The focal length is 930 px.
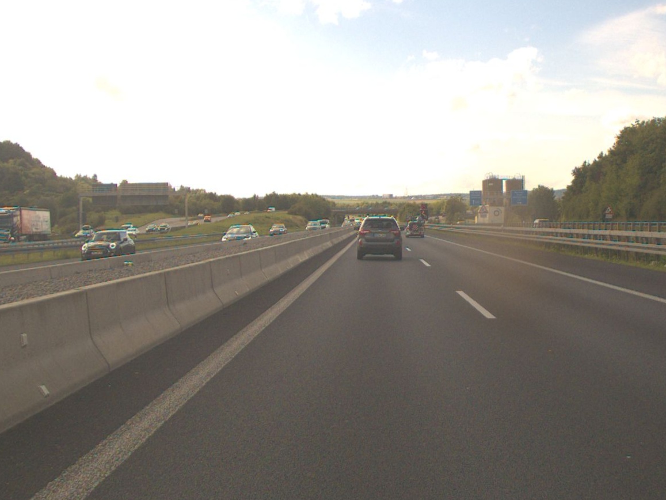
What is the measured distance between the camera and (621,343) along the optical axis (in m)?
11.9

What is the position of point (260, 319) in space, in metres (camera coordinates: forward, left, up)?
(14.76, 1.13, -1.04)

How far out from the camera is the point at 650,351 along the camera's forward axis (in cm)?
1090

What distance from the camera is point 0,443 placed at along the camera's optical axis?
662 cm

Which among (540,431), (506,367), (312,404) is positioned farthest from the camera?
(506,367)

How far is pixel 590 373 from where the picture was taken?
374 inches

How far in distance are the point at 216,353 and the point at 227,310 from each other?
17.2ft

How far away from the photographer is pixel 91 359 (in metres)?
9.18

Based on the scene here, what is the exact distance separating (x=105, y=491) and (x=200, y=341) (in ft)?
21.7

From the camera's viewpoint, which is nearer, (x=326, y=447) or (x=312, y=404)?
(x=326, y=447)

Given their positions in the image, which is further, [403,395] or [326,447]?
[403,395]

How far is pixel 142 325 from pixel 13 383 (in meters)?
4.07

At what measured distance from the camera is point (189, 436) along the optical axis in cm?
683

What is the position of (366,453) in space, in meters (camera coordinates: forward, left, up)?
(6.25, -0.23, -1.29)

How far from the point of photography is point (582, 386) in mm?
8830

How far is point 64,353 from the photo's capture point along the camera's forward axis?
8.61m

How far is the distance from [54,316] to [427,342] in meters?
5.13

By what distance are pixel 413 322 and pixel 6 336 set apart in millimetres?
7909

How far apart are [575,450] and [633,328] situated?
25.1ft

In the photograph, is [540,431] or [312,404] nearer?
[540,431]

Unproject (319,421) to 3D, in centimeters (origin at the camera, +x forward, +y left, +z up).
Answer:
(722, 10, -125)

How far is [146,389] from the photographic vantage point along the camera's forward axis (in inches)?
340

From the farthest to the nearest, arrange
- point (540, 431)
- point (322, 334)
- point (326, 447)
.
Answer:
point (322, 334), point (540, 431), point (326, 447)
